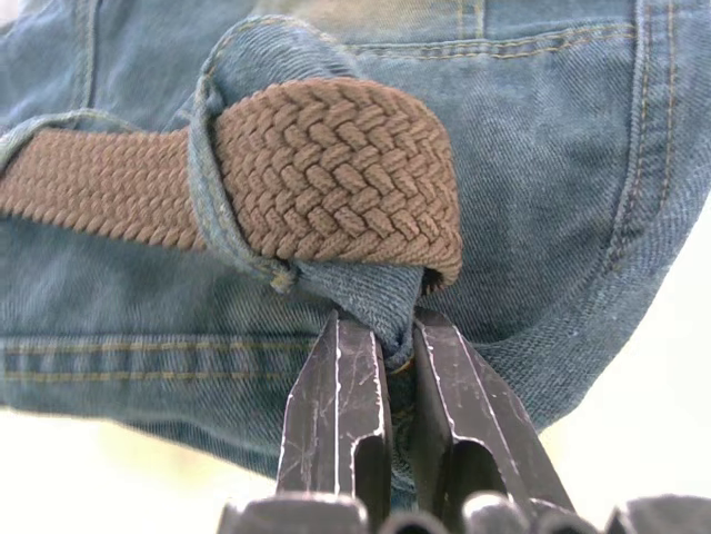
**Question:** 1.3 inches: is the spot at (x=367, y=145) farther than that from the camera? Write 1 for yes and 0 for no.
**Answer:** 1

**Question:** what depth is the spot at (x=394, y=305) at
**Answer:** 3.0 inches.

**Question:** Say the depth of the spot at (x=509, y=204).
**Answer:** 4.6 inches.

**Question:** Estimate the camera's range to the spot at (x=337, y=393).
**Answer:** 2.5 inches.

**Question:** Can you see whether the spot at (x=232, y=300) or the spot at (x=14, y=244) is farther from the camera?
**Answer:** The spot at (x=14, y=244).

